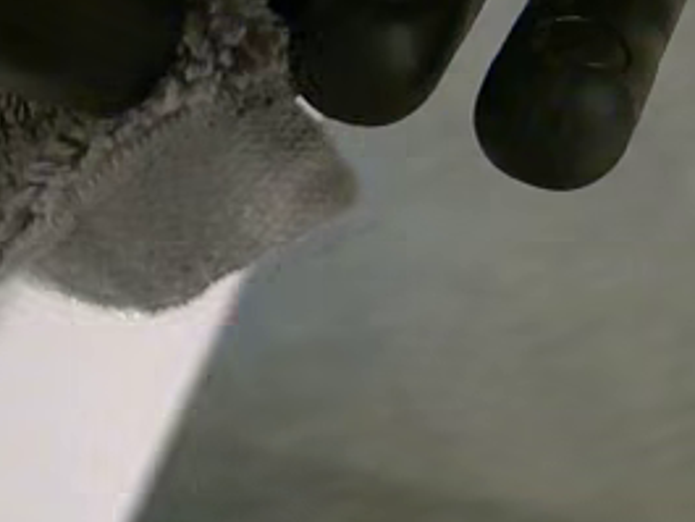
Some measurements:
In this photo, of the spot at (478, 462) and the spot at (664, 326), the one closer to the camera is the spot at (664, 326).
Seen from the camera, the spot at (378, 331) lies at a depth of 73.6 cm.
The straight-line distance between the spot at (601, 449) and the spot at (664, 326) is 12.6 cm.
The camera depth at the spot at (536, 266) is 67.8 cm.
The distance from the camera to the spot at (431, 253) is 69.5 cm.
distance from the spot at (378, 331) to the spot at (431, 253) is roughly 7.6 cm
The direct distance between the spot at (397, 245) and the spot at (536, 266) works out to 9.0 cm.
The estimated depth of the spot at (601, 449) from the camera is 76.8 cm.
